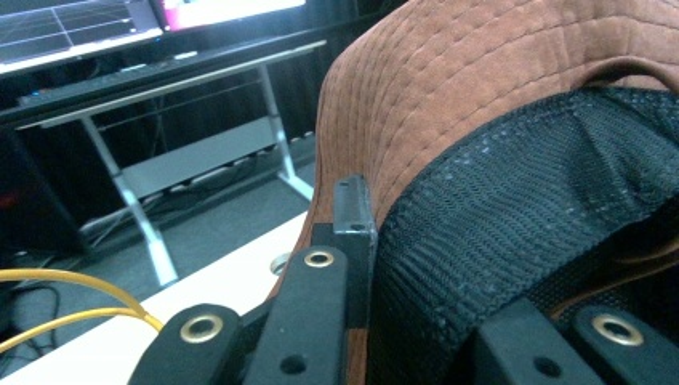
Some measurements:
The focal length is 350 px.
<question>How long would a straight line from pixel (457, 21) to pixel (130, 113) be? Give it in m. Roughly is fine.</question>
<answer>I get 1.78 m.</answer>
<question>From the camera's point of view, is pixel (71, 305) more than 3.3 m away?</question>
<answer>No</answer>
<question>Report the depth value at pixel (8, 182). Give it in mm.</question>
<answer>It's 1260 mm away.</answer>
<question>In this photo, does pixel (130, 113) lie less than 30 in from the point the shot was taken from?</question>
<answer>No</answer>
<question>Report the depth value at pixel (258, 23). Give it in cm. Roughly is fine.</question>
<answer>Looks like 157 cm.</answer>
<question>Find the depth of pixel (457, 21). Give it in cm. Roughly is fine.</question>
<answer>9 cm from the camera.</answer>
